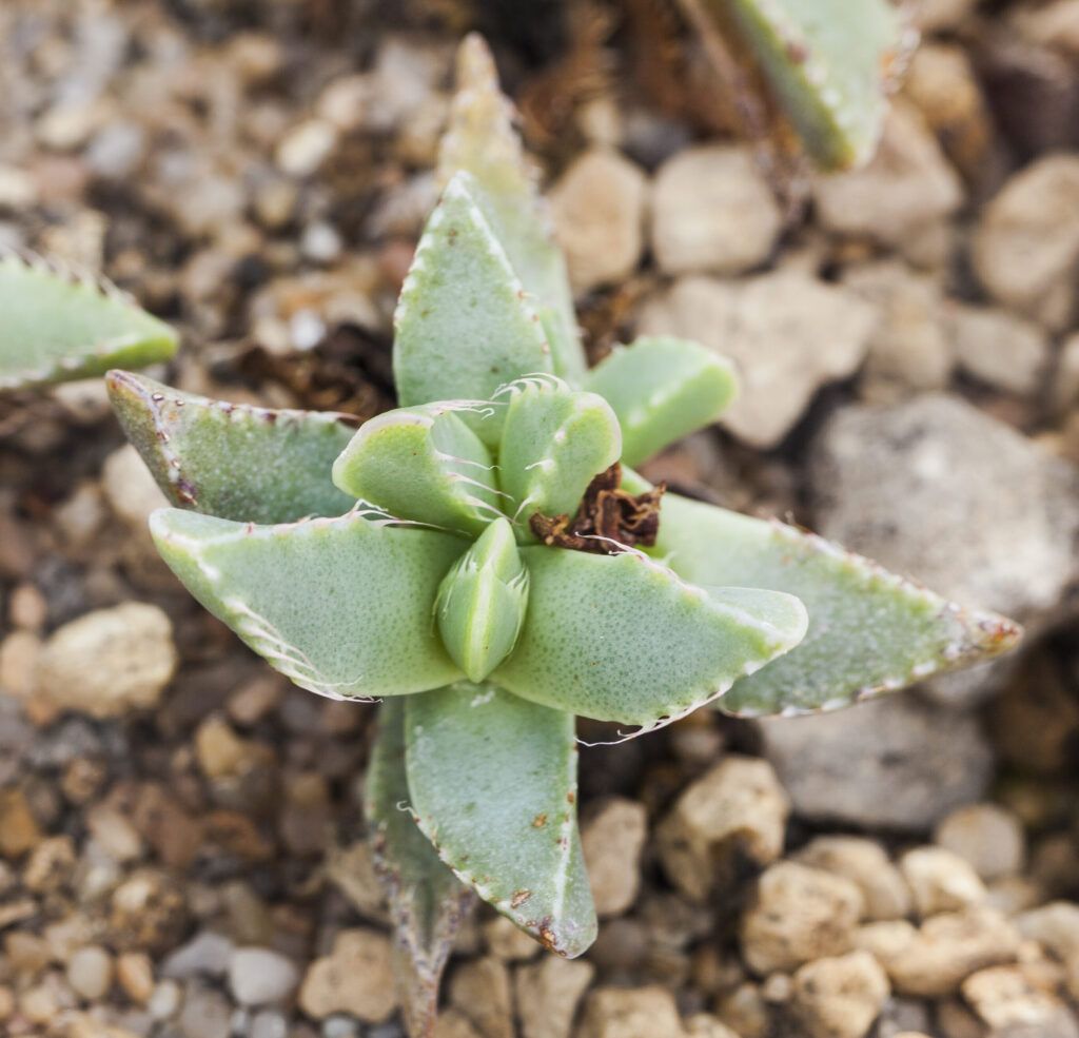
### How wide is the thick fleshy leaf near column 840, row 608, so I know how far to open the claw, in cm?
1.3 centimetres or so.

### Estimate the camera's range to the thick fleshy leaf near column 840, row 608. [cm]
The thick fleshy leaf near column 840, row 608 sits about 11.6 centimetres away.

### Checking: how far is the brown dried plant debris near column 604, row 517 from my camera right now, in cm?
Roughly 11.5 centimetres.

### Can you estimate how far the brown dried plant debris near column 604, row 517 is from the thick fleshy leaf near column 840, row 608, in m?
Around 0.019 metres, point to point.

